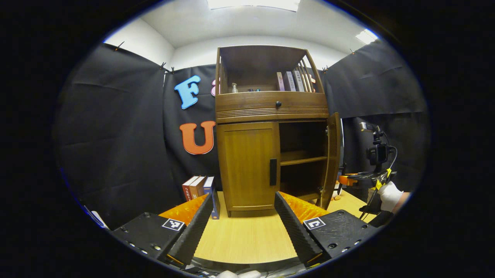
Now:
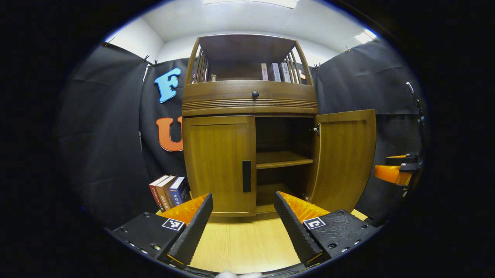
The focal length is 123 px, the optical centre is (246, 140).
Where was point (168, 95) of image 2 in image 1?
[189, 101]
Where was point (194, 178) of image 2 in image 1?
[227, 177]
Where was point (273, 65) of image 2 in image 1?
[288, 73]
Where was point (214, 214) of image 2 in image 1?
[242, 208]
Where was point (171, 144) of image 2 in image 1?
[195, 148]
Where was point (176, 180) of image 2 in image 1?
[206, 180]
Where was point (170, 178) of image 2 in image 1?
[201, 178]
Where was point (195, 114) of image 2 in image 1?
[228, 122]
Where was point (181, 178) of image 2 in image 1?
[211, 178]
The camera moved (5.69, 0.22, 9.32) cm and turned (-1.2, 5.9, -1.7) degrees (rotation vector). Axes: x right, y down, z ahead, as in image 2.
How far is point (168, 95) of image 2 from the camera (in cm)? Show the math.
Same point in image 1: (189, 101)
Lens distortion: too large to triangulate
Depth by eye ≈ 79.1 cm
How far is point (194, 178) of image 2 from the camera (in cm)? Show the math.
Same point in image 1: (227, 177)
Lens distortion: too large to triangulate
Depth by eye ≈ 42.8 cm
